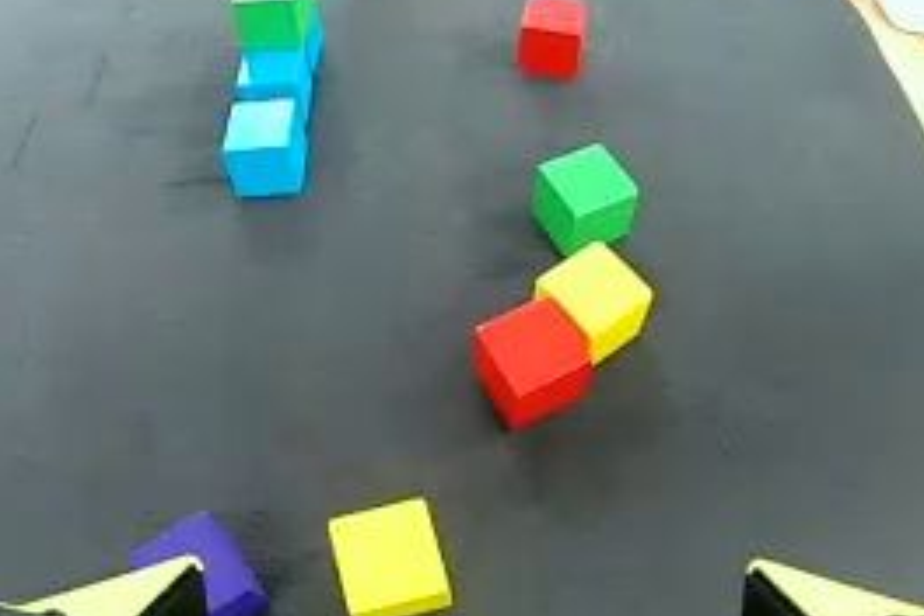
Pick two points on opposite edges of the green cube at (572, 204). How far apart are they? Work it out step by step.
Actual span ≈ 4.1 cm
Opposite edges: (538, 217), (633, 182)
Span in pixels = sqrt((633 - 538)^2 + (217 - 182)^2) = 101 px
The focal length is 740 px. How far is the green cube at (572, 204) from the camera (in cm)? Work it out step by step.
Distance = focal length * actual span / span in pixels = 740 * 4.1 / 101 = 30.0 cm
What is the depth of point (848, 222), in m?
0.31
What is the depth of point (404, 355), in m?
0.28
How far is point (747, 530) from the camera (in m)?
0.24
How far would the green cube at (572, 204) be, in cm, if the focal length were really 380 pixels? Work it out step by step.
Distance = focal length * actual span / span in pixels = 380 * 4.1 / 101 = 15.4 cm
